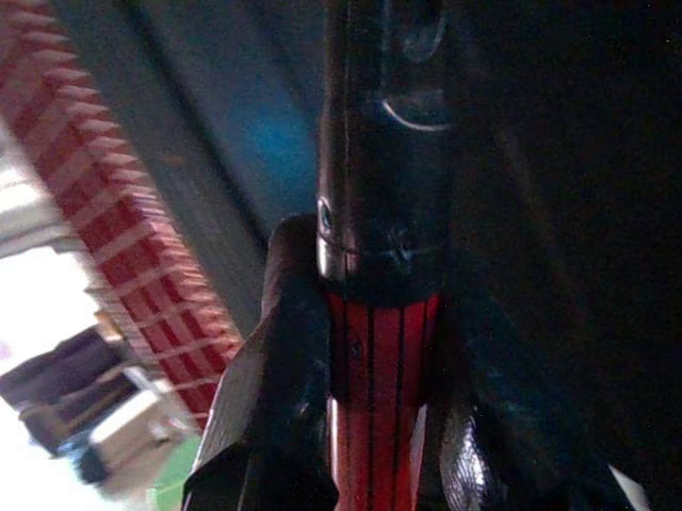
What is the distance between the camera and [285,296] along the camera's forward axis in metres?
0.070

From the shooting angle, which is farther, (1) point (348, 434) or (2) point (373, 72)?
(1) point (348, 434)

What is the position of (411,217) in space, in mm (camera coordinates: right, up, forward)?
(10, 5, 63)

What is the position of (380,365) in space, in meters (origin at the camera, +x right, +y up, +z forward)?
(0.006, -0.019, 0.073)

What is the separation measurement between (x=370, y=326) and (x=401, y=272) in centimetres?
1.1

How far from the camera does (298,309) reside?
6.7 centimetres

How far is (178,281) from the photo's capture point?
0.499m

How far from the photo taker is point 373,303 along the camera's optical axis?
67 millimetres

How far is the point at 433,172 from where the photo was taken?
0.062 meters

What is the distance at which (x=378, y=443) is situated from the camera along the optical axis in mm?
83

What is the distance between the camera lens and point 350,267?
6.5 centimetres

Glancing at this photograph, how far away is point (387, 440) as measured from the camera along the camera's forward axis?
83 millimetres

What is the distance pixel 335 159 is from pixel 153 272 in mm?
499

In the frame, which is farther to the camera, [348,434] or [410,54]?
[348,434]

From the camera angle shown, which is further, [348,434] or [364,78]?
[348,434]

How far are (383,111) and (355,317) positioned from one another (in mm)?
31

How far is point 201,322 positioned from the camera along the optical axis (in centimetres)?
50.6

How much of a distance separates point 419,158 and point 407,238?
0.038 ft

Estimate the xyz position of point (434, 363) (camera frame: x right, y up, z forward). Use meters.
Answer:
(0.016, -0.020, 0.077)

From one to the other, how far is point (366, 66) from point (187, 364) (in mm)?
544
